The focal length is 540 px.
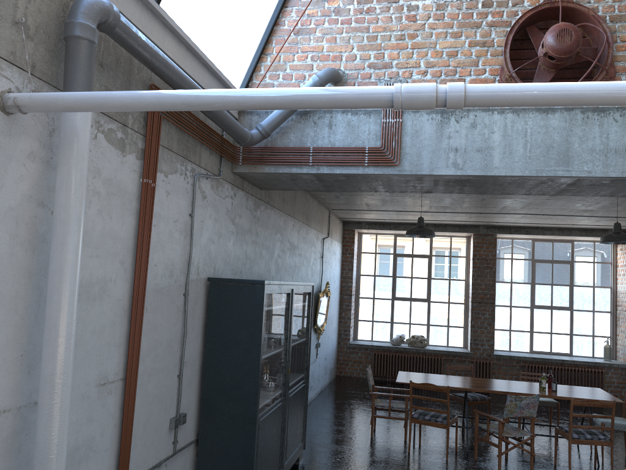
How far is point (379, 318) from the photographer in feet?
47.0

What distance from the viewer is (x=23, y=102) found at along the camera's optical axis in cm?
261

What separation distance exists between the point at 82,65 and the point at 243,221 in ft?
11.3

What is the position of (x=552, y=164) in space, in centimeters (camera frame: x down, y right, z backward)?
(-66, 227, -515)

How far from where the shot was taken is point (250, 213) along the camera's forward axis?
646 cm

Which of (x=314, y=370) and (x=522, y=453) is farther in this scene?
(x=314, y=370)

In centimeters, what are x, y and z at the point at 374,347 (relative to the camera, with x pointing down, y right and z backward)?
(278, 152, -1342)

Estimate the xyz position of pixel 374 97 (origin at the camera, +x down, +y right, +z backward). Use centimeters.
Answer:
(-57, 26, -227)

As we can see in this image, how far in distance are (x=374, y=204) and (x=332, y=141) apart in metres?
5.19

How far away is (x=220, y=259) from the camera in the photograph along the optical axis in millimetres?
5555

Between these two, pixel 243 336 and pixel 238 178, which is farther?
pixel 238 178

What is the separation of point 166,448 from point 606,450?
22.8 feet

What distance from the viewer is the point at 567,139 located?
5143mm

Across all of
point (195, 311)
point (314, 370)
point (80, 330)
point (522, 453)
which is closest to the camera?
point (80, 330)

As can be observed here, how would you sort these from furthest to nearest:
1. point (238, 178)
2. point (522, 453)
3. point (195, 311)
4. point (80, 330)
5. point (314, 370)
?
point (314, 370)
point (522, 453)
point (238, 178)
point (195, 311)
point (80, 330)

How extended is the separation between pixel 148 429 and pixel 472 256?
34.4 ft

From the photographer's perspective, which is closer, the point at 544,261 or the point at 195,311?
the point at 195,311

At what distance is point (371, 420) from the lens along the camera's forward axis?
830 centimetres

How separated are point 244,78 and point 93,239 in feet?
10.1

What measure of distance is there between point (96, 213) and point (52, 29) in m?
1.10

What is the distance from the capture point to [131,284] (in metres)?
3.88

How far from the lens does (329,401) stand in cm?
1063

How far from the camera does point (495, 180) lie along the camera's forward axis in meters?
5.47
